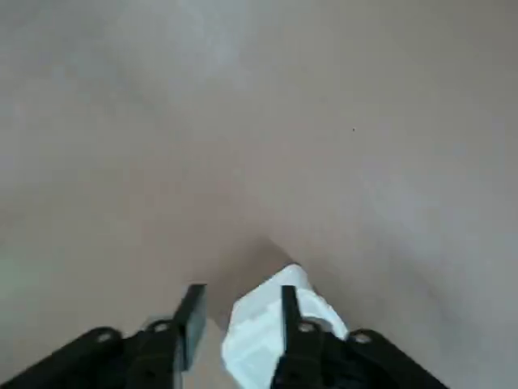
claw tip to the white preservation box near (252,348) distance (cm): 27.2
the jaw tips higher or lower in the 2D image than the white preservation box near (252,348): higher
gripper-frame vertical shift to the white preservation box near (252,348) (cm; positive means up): -16.5
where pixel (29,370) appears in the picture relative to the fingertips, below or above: below
